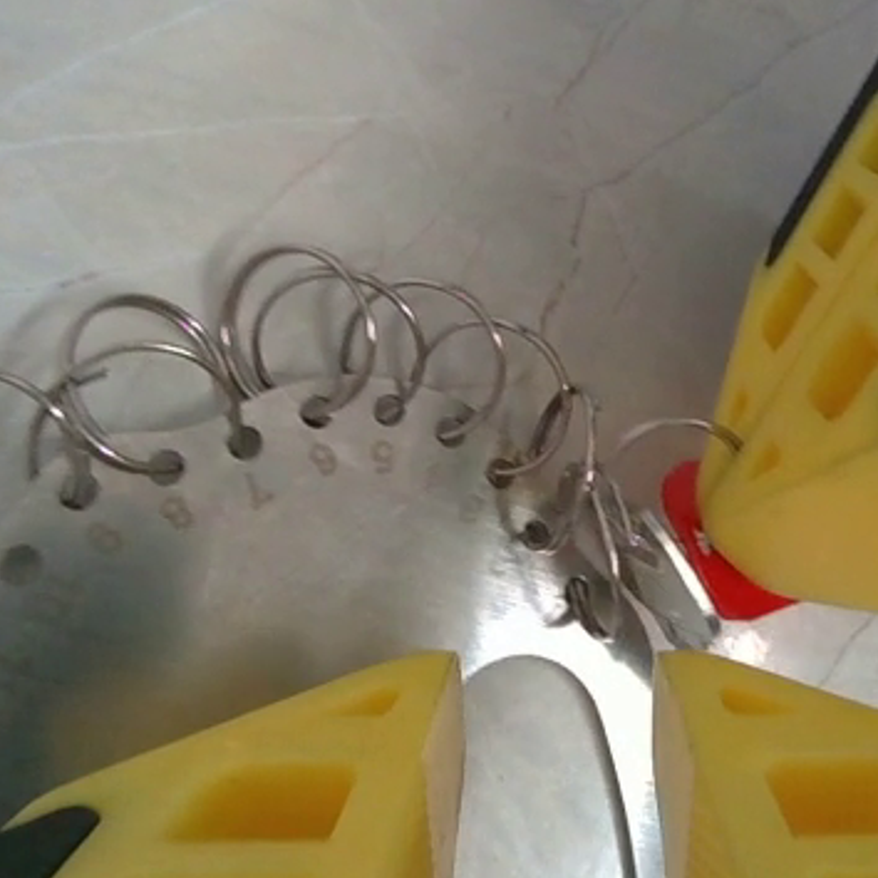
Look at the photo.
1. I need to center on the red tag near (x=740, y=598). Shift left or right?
Right
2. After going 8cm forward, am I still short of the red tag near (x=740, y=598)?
No
